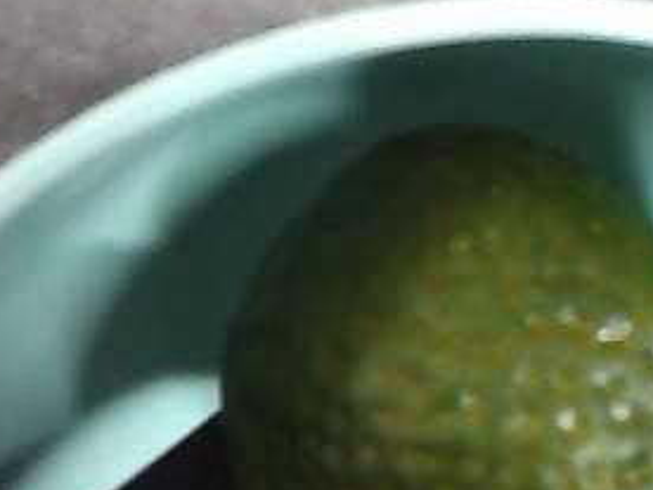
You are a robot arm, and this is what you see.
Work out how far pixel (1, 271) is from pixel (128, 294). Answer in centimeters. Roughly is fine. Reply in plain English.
In the real scene, pixel (1, 271) and pixel (128, 294) are separated by 2 cm, point to point.
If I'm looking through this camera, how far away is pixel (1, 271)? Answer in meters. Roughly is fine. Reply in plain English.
The z-distance from the camera to pixel (1, 271) is 0.11 m.
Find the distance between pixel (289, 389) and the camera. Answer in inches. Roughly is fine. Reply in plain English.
From where the picture was taken, pixel (289, 389) is about 4 in away.
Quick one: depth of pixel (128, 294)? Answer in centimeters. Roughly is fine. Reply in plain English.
The distance from the camera to pixel (128, 294) is 12 cm.
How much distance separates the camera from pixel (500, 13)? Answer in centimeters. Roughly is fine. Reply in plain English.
The z-distance from the camera to pixel (500, 13) is 9 cm.
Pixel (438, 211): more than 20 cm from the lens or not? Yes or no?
no
